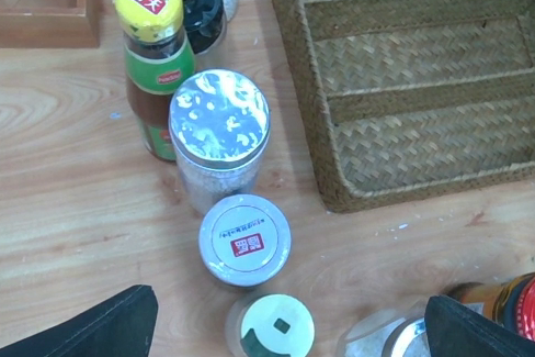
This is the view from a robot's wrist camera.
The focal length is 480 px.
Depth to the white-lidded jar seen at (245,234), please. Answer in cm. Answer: 31.3 centimeters
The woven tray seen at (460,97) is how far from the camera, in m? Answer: 0.437 meters
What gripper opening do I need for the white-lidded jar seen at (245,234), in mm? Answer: 61 millimeters
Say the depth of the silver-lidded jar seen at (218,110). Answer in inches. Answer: 10.5 inches
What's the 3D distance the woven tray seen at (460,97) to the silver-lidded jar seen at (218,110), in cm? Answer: 26.9 centimeters
